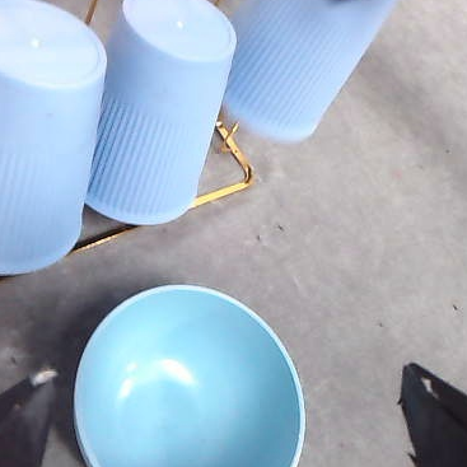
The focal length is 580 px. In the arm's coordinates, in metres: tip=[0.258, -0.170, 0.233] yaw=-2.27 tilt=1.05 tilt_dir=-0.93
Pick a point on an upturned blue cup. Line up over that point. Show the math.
Upturned blue cup: pixel (293, 48)
Going straight down, the gripper lands: below the picture
Error right in the picture ≈ 0.056 m
Error up in the picture ≈ 0.217 m
Picture right, in the arm's axes = (cos(yaw), sin(yaw)) = (cos(-2.27), sin(-2.27)) = (-0.644, -0.765)
Picture up, in the arm's axes = (-sin(yaw), cos(yaw)) = (0.765, -0.644)
Move = error right * picture right + error up * picture up = 0.056 * (-0.644, -0.765) + 0.217 * (0.765, -0.644) = (0.130, -0.183) m
Goal = tip + move = (0.258, -0.170) + (0.130, -0.183) = (0.388, -0.353) m
Length of the move = sqrt(0.130^2 + (-0.183)^2) = 0.224 m
Lined up already (within 0.02 m)? 0.224 >= 0.02, so no
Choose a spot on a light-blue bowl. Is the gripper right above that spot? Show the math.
Light-blue bowl: pixel (191, 407)
Going straight down, the gripper lands: below the picture
Error right in the picture ≈ 0.053 m
Error up in the picture ≈ 0.075 m
Picture right, in the arm's axes = (cos(yaw), sin(yaw)) = (cos(-2.27), sin(-2.27)) = (-0.644, -0.765)
Picture up, in the arm's axes = (-sin(yaw), cos(yaw)) = (0.765, -0.644)
Move = error right * picture right + error up * picture up = 0.053 * (-0.644, -0.765) + 0.075 * (0.765, -0.644) = (0.023, -0.089) m
Goal = tip + move = (0.258, -0.170) + (0.023, -0.089) = (0.281, -0.259) m
Length of the move = sqrt(0.023^2 + (-0.089)^2) = 0.092 m
Lined up (within 0.02 m)? 0.092 >= 0.02, so no
